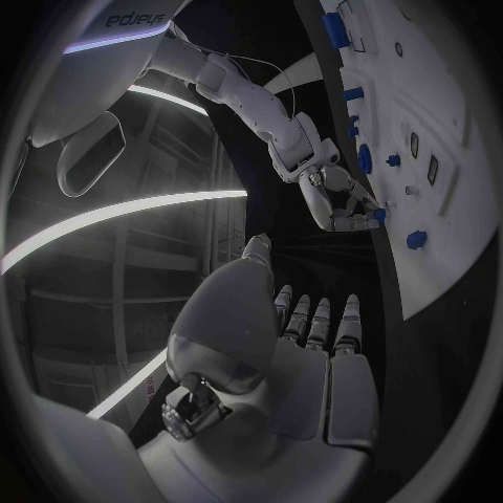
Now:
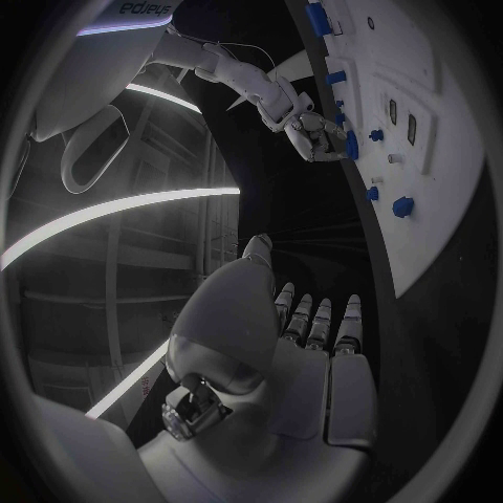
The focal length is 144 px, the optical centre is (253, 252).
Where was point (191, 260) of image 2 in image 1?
[198, 262]
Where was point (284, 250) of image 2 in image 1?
[292, 257]
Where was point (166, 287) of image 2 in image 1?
[172, 288]
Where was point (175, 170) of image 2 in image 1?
[182, 172]
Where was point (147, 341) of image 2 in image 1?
[152, 341]
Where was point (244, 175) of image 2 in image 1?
[251, 179]
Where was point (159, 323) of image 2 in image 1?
[165, 323]
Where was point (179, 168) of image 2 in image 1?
[187, 170]
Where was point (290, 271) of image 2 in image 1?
[298, 278]
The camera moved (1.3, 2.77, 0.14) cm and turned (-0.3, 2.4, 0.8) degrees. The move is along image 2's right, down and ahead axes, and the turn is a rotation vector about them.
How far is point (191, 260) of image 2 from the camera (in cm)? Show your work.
Same point in image 1: (198, 262)
Lens distortion: small
With the camera's turn undone = (198, 262) rotated by (0.3, -2.4, -0.8) degrees = (191, 262)
Shift in y = 262 - 260 = 2 px, too small to triangulate
Depth by eye ≈ 222.0 cm
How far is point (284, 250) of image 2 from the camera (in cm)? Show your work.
Same point in image 1: (292, 257)
Lens distortion: small
With the camera's turn undone = (292, 257) rotated by (0.3, -2.4, -0.8) degrees = (286, 256)
Shift in y = 256 - 250 = 6 px, too small to triangulate
Depth by eye ≈ 111.9 cm
